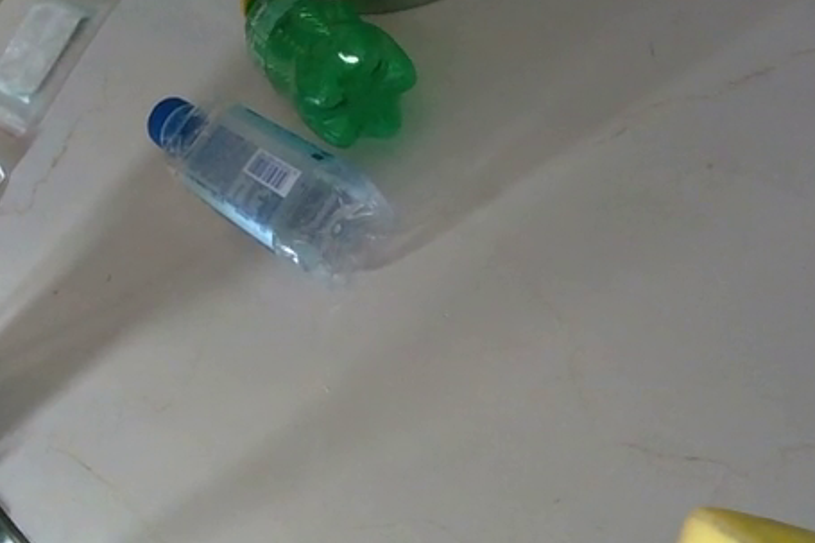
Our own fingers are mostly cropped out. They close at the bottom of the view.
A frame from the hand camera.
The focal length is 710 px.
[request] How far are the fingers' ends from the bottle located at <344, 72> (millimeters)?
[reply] 285
